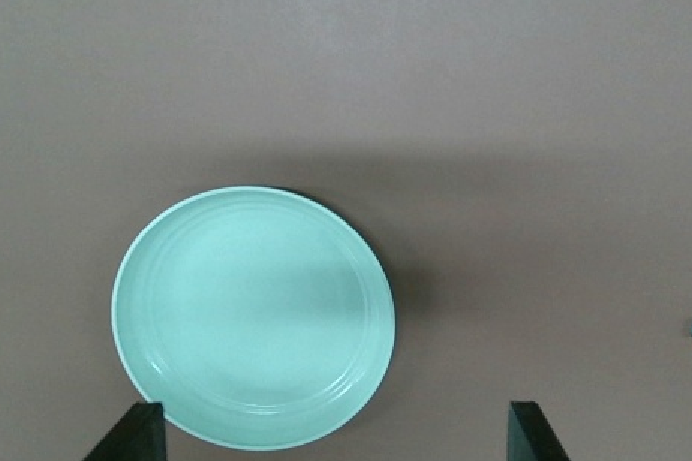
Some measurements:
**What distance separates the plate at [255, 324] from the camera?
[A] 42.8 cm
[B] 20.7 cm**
A

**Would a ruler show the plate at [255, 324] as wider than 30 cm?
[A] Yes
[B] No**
B

